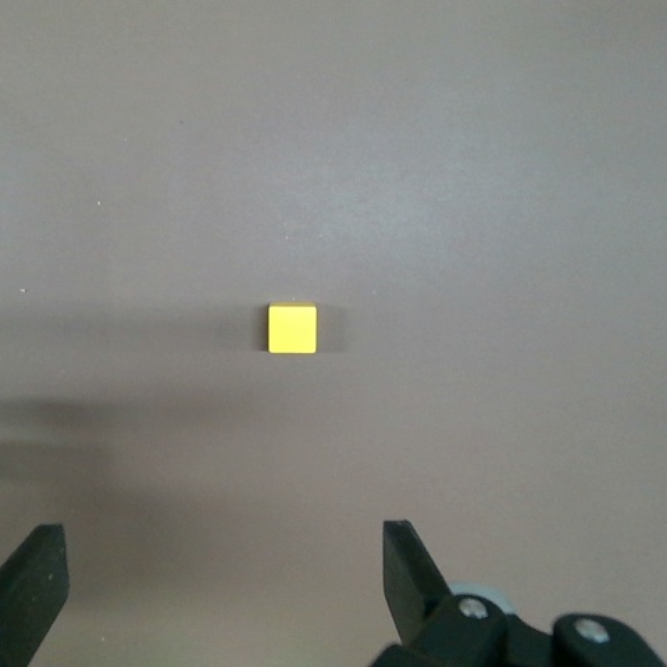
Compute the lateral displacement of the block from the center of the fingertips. 4.8 cm to the right
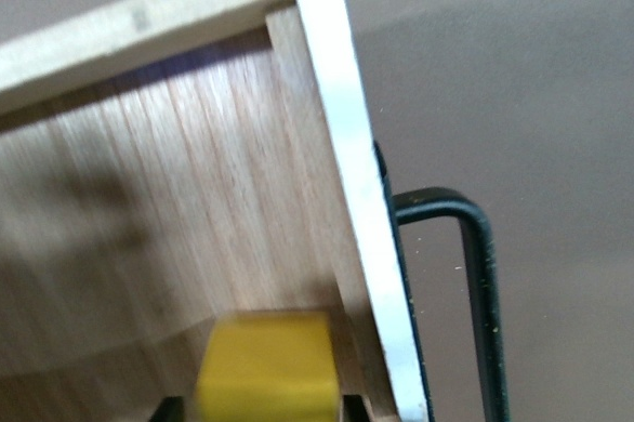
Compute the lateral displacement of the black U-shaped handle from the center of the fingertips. 5.6 cm to the right
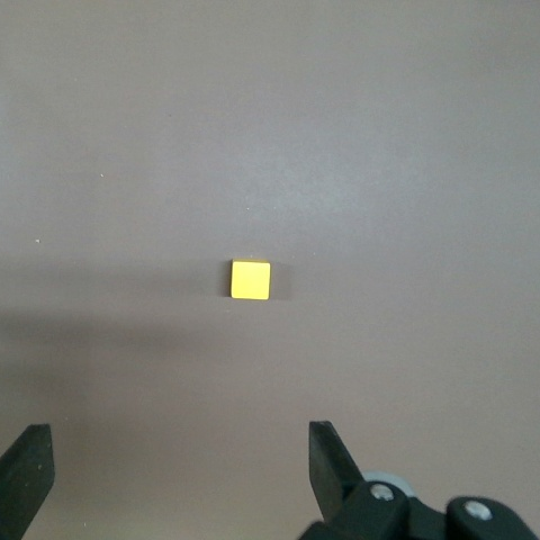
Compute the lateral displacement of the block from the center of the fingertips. 6.9 cm to the right
